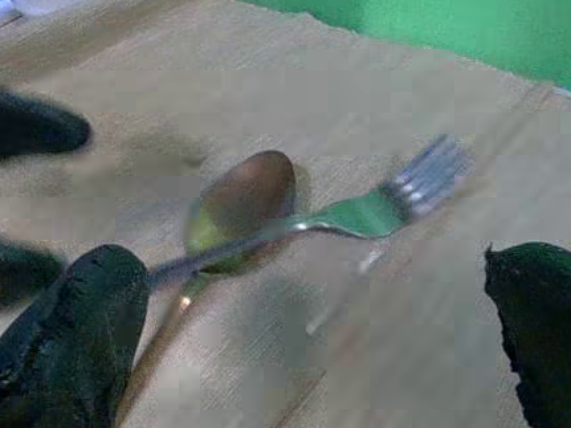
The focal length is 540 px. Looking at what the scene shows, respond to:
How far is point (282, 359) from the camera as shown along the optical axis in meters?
0.193

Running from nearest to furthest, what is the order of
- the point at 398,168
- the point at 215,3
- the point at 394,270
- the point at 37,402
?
the point at 37,402 < the point at 394,270 < the point at 398,168 < the point at 215,3

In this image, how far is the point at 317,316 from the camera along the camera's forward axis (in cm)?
20.5

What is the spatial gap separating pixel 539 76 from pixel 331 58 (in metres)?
0.122

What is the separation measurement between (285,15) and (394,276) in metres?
0.247

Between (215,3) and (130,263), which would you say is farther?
(215,3)

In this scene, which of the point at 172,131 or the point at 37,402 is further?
the point at 172,131

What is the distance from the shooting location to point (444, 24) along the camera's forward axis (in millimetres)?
319

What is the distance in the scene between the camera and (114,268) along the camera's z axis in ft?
0.302

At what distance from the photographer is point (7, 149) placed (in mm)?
180

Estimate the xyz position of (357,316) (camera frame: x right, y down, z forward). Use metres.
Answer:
(0.027, 0.039, 0.203)

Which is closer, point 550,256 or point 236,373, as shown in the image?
point 550,256

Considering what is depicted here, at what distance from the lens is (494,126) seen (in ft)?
0.906

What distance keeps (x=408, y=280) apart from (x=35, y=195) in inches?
7.25

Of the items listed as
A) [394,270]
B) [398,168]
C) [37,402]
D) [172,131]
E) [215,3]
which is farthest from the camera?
[215,3]

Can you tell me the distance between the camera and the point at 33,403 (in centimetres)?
6.3

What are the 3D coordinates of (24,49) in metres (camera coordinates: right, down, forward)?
(-0.159, -0.100, 0.325)

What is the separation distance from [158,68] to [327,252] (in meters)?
0.192

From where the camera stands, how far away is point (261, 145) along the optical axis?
0.921 feet

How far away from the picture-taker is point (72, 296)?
80mm

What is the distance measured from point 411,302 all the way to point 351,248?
0.035 metres

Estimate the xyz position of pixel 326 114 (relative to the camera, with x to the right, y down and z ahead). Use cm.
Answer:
(2.3, -5.5, 29.6)
